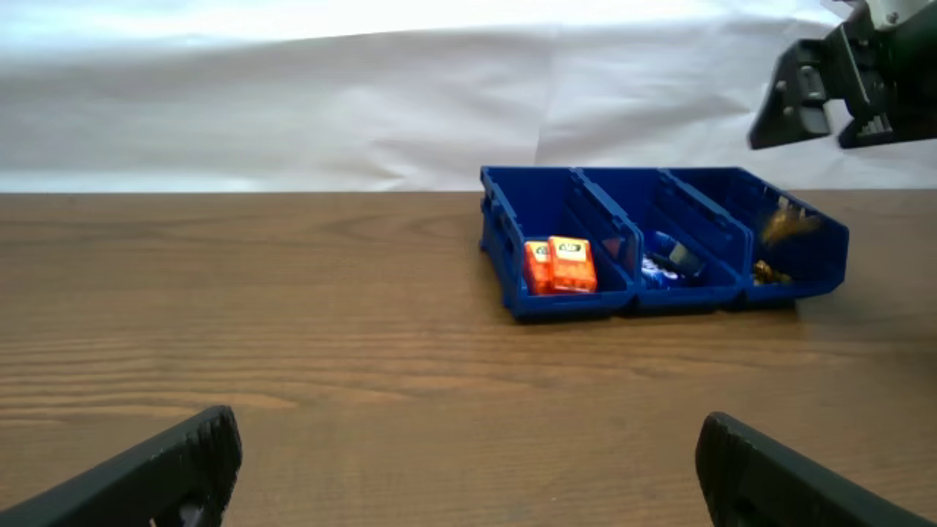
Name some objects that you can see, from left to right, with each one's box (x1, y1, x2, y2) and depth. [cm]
1. blue plastic bin: [482, 167, 637, 319]; 49.6 cm
2. orange snack box: [524, 242, 552, 294]; 40.5 cm
3. orange snack box: [548, 237, 597, 293]; 39.7 cm
4. blue plastic bin: [575, 168, 751, 310]; 50.6 cm
5. blue plastic bin: [665, 168, 849, 303]; 42.3 cm
6. gold wrapped candy: [754, 261, 792, 285]; 45.9 cm

